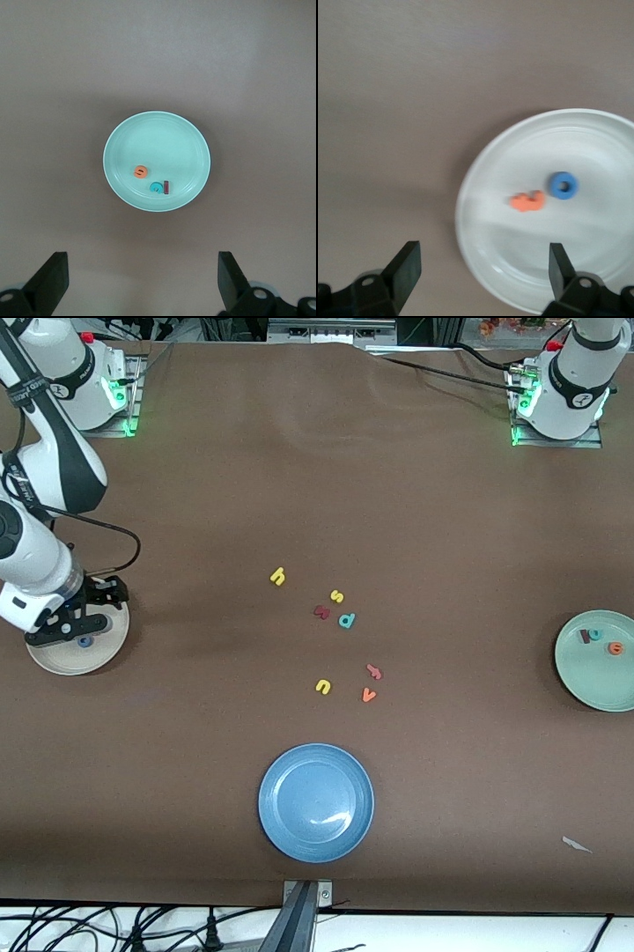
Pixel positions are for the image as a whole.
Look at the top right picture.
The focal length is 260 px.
Move the jaws to point at the orange letter at <526, 203>: how far each way in centimetres?
3.3 right / 1.0 up
How far are you from the beige plate at <621, 150>? Measure from the fingertips. Report lengths in centimetres.
14.7
Estimate the camera's range to the orange letter at <526, 203>. Report lengths in centimetres.
23.7
